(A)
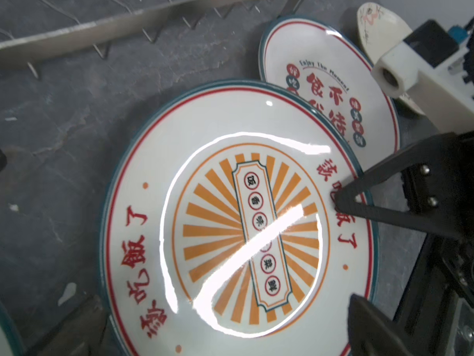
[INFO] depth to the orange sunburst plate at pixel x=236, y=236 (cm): 18
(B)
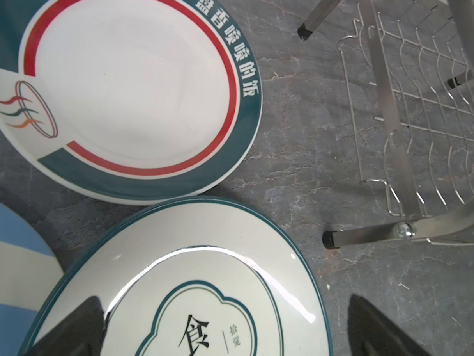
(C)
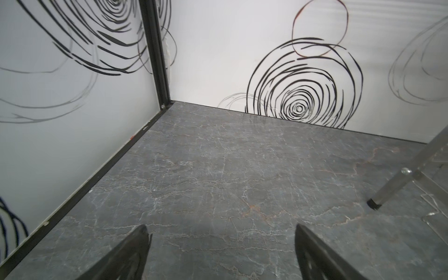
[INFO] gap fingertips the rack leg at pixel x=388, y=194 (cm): 30
